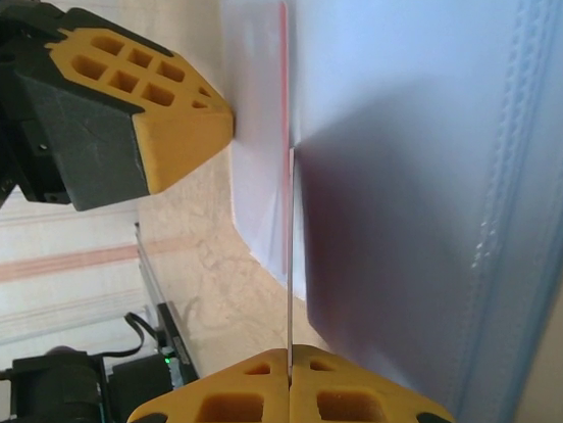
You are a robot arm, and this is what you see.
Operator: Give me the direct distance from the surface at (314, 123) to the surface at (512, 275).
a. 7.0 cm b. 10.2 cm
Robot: a
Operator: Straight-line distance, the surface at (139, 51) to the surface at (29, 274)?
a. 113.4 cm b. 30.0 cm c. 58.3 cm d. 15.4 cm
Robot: c
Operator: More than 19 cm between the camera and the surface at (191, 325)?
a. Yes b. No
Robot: a
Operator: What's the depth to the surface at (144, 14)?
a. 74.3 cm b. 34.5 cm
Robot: b
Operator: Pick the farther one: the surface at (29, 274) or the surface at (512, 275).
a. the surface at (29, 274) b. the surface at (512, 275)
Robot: a
